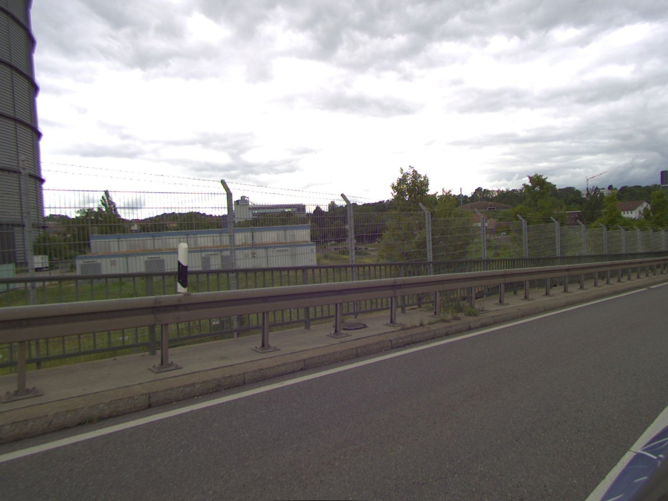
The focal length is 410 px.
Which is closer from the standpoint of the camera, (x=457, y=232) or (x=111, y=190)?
(x=111, y=190)

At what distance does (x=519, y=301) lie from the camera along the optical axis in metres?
9.98

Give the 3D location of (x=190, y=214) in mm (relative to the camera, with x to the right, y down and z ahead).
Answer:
(-2046, -495, 5826)

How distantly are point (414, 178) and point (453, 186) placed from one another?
119 cm

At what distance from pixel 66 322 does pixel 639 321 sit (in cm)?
3166

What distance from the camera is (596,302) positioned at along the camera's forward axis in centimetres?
1102

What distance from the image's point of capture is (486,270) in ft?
30.1

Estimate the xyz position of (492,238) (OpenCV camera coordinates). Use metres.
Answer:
(4.29, -0.31, 11.44)

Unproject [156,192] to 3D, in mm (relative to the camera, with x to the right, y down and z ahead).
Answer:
(-2381, -744, 5463)

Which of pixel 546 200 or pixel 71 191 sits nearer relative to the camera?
pixel 71 191

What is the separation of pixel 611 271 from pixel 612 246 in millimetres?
3490

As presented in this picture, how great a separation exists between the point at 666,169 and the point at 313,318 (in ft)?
89.8

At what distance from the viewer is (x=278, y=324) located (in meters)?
22.9

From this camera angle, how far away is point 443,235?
463 inches

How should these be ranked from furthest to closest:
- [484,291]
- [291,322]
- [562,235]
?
1. [291,322]
2. [562,235]
3. [484,291]

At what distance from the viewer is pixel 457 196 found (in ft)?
41.5

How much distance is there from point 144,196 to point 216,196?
1.00m

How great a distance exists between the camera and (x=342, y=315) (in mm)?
24748

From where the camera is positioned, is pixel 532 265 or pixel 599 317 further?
pixel 532 265

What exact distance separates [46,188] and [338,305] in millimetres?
4128

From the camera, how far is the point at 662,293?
1308 cm

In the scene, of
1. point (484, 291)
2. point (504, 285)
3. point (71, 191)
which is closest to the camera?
point (71, 191)

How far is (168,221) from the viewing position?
18.1 ft
